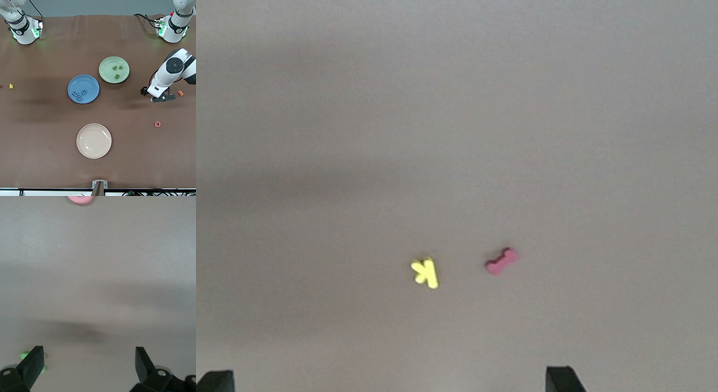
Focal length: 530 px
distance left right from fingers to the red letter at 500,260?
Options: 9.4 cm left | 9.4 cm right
9.4 cm right
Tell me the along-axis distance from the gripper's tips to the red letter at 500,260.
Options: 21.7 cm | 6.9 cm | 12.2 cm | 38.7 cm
38.7 cm
